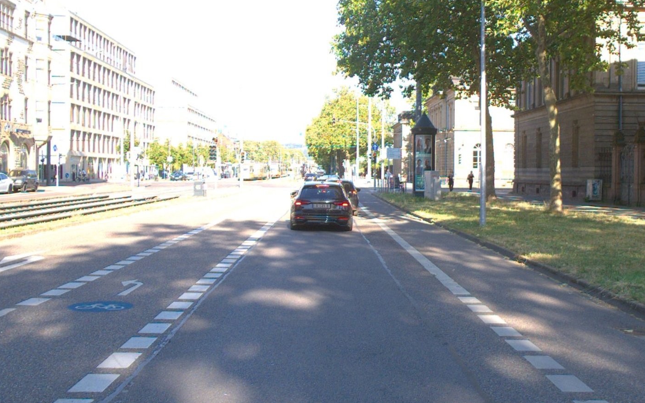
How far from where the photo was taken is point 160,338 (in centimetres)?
730

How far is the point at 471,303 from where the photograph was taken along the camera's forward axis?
9.60m

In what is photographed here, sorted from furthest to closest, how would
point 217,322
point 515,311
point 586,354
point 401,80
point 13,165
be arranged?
1. point 13,165
2. point 401,80
3. point 515,311
4. point 217,322
5. point 586,354

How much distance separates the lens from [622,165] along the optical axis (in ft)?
114

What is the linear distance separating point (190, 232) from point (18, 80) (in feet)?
169

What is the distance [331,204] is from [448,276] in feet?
32.9

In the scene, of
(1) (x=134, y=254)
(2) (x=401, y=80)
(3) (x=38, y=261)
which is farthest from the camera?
(2) (x=401, y=80)

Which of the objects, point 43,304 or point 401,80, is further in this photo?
point 401,80

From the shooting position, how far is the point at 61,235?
1862 centimetres

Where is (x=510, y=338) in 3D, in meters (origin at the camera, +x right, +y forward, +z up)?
(1.90, 7.47, -1.32)

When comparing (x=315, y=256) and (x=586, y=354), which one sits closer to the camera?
(x=586, y=354)

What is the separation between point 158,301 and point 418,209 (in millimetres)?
25835

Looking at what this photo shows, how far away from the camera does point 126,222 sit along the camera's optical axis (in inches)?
924

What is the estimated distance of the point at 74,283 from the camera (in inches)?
426

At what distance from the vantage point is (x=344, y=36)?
114 feet

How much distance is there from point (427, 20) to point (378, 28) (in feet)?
10.7

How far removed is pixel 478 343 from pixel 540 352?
63 cm

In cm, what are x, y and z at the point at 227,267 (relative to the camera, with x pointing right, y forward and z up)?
(-164, 1305, -109)

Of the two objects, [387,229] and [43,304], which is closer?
[43,304]

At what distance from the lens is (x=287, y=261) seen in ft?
46.2

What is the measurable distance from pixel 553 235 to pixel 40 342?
13.9 meters

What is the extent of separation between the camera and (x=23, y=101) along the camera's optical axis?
66750 millimetres

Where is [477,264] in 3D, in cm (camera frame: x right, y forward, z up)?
(294, 1406, -114)
